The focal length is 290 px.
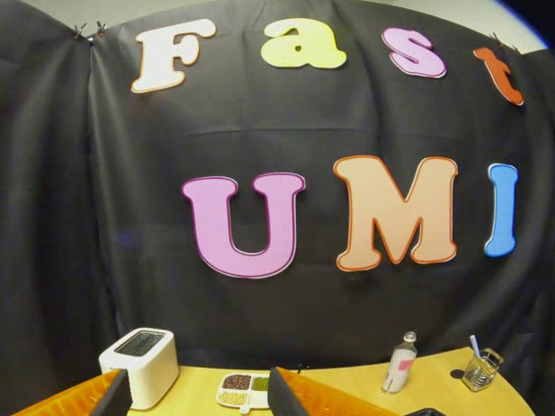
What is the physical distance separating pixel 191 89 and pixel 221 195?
1.119 feet

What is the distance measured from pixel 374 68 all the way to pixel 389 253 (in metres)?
0.54

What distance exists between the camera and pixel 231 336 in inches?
28.17

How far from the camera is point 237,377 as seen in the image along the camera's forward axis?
619mm

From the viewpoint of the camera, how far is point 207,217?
2.293ft

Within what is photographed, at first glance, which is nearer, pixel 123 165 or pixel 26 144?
pixel 26 144

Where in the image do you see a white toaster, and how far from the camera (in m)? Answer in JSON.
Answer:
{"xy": [140, 353], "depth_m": 0.492}

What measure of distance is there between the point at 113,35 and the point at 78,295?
38.40 inches

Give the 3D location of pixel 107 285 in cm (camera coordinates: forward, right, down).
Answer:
(71.6, -50.0, 25.9)

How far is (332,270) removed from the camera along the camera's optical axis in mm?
691

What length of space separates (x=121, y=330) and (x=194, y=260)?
0.39 meters

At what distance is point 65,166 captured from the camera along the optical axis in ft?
1.93

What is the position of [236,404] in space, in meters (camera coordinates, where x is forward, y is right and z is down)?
(0.500, -0.060, 0.496)

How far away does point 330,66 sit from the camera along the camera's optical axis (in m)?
0.66

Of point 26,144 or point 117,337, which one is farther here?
point 117,337

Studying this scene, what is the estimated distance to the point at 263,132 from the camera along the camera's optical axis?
2.231 feet

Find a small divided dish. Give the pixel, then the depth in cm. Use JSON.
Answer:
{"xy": [244, 389], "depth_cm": 56.7}

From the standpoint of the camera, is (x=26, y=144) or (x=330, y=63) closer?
(x=26, y=144)

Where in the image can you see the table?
[430, 389]

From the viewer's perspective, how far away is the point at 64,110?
1.920 ft
